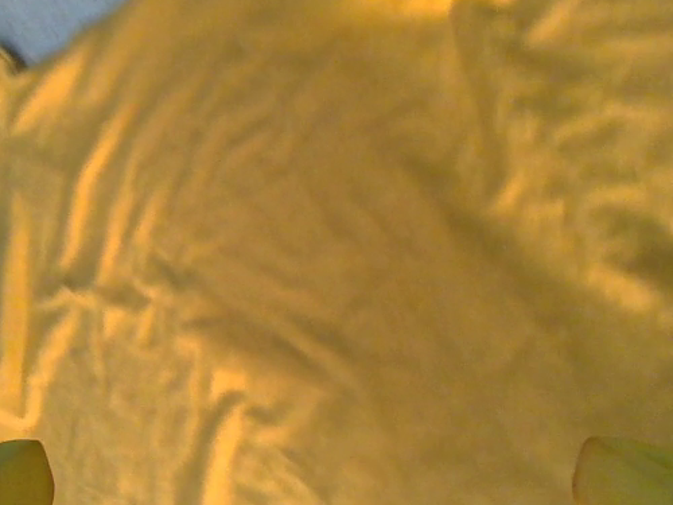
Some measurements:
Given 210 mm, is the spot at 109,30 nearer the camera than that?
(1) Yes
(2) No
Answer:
(2) No
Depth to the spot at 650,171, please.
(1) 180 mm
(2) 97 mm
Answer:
(1) 180 mm
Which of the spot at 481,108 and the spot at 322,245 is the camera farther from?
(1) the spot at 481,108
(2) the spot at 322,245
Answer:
(2) the spot at 322,245
